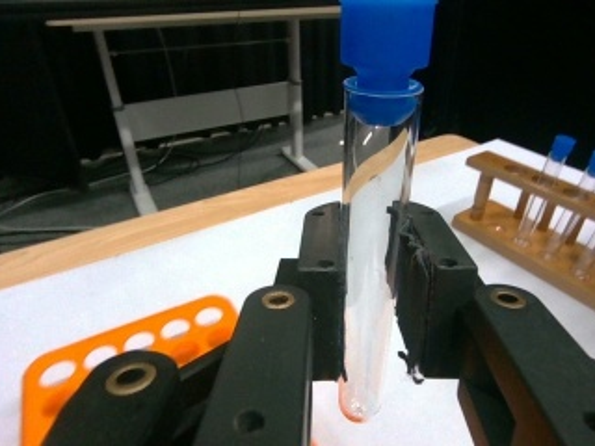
<question>For the tube at (378, 251) and the surface at (331, 64), which is farther from the camera? Return JSON.</question>
<answer>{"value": "surface at (331, 64)"}</answer>
<question>The surface at (4, 121): less than 0.8 m from camera? Return JSON.</question>
<answer>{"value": false}</answer>
<question>How far back from the lens is the surface at (573, 333) (m)? Return JSON.</question>
<answer>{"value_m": 0.31}</answer>
<question>Verify: the surface at (482, 417) has smaller depth from the camera than the surface at (264, 140). Return JSON.</question>
<answer>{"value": true}</answer>
